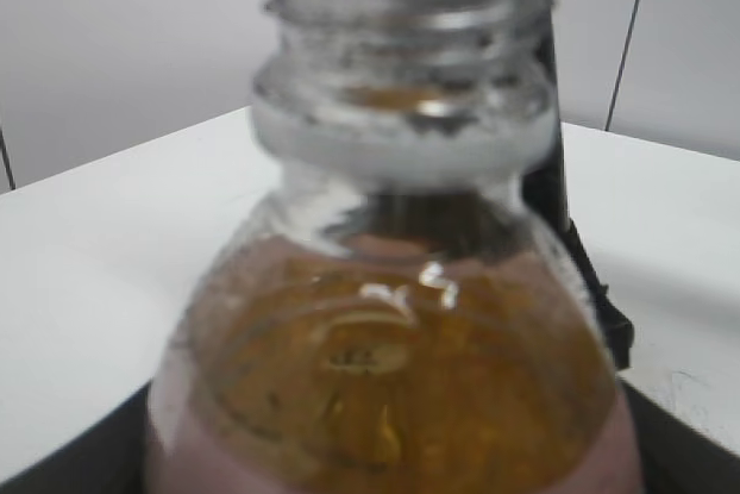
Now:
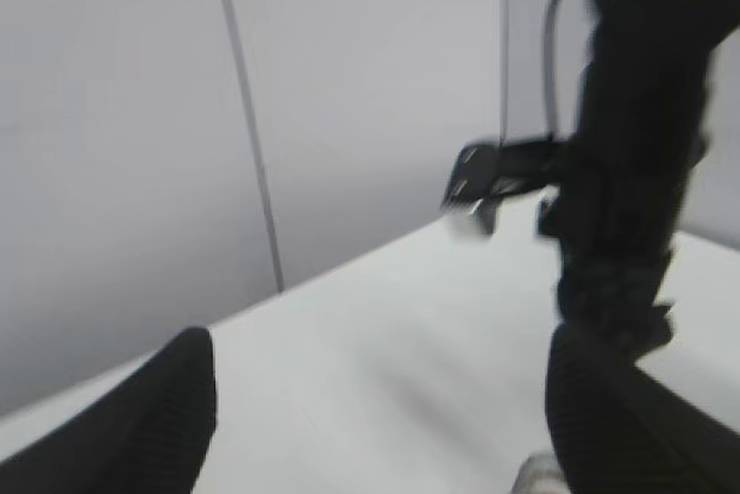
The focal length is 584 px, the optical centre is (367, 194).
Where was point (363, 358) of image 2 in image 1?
[121, 226]
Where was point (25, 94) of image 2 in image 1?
out of view
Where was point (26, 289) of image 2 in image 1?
out of view
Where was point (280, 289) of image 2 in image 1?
[18, 188]
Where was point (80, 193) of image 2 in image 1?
out of view
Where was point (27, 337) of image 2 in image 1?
out of view
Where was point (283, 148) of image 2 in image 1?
out of view
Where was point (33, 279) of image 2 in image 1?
out of view
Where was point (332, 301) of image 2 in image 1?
[81, 170]
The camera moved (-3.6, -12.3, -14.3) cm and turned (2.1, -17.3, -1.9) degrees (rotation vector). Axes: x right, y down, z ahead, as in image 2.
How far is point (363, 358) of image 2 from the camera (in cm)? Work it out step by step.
Match in image 1: (121, 226)
Lens distortion: small
Without the rotation = (121, 226) rotated by (-2.1, 17.3, 1.9) degrees = (309, 240)
Disparity in y = 240 - 358 = -118 px
Pixels from centre = 240 - 194 = 46 px
Depth = (focal length · move down - pixels from centre · move ahead) / disparity = (584 · (-12.3) - 46 · (-14.3)) / (-118) = (-7183.2 - (-657.8)) / (-118) = -6525.4 / (-118) = 55.3 cm
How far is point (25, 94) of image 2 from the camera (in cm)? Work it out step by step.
Match in image 1: out of view, so can't triangulate
Depth ≈ 55.7 cm
